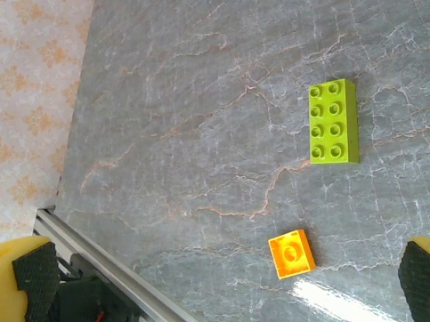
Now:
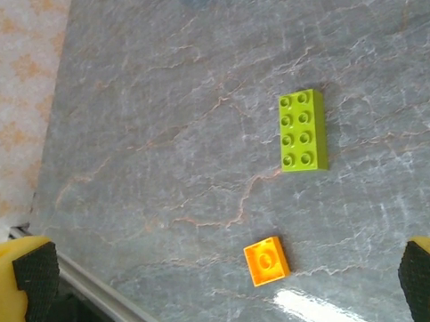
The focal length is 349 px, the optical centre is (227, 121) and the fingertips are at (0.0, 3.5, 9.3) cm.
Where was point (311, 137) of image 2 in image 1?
[343, 129]
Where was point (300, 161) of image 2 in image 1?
[330, 153]
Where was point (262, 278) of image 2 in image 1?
[286, 271]
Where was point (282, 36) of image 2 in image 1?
[313, 24]
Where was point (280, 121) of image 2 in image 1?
[310, 111]
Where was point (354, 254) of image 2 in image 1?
[385, 251]
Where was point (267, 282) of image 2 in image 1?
[292, 275]
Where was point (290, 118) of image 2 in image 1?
[320, 109]
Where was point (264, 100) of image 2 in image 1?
[293, 89]
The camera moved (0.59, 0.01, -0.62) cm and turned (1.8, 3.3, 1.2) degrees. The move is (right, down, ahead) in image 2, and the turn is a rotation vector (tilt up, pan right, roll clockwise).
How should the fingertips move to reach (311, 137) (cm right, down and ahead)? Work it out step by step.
Same point in image 1: (343, 129)
Lens distortion: small
Corrected for the turn = (343, 129) rotated by (-1.8, -3.3, -1.2) degrees = (321, 138)
Disparity in x = 321 - 311 = 10 px
Pixels from centre = 321 - 227 = 94 px
Depth = (focal length · move right - pixels from centre · move ahead) / disparity = (349 · 0.59 - 94 · (-0.62)) / 10 = (205.91 - (-58.28)) / 10 = 264.19 / 10 = 26.4 cm
Right of the camera = (x - centre x) · depth / focal length = (311 - 227) · 26.4 / 349 = 6.4 cm
Down from the camera = (y - centre y) · depth / focal length = (137 - 121) · 26.4 / 349 = 1.2 cm
Offset = (right, down, depth) - fingertips = (6.4, 1.2, 26.4) - (0.0, 3.5, 9.3) = (6.4, -2.3, 17.1) cm
Between the fingers? no
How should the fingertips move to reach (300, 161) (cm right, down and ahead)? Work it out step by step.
Same point in image 1: (330, 153)
Lens distortion: small
Corrected for the turn = (330, 153) rotated by (-1.8, -3.3, -1.2) degrees = (310, 162)
Disparity in x = 310 - 300 = 10 px
Pixels from centre = 310 - 227 = 83 px
Depth = (focal length · move right - pixels from centre · move ahead) / disparity = (349 · 0.59 - 83 · (-0.62)) / 10 = (205.91 - (-51.46)) / 10 = 257.37 / 10 = 25.7 cm
Right of the camera = (x - centre x) · depth / focal length = (300 - 227) · 25.7 / 349 = 5.4 cm
Down from the camera = (y - centre y) · depth / focal length = (161 - 121) · 25.7 / 349 = 2.9 cm
Offset = (right, down, depth) - fingertips = (5.4, 2.9, 25.7) - (0.0, 3.5, 9.3) = (5.4, -0.6, 16.4) cm
Between the fingers? no
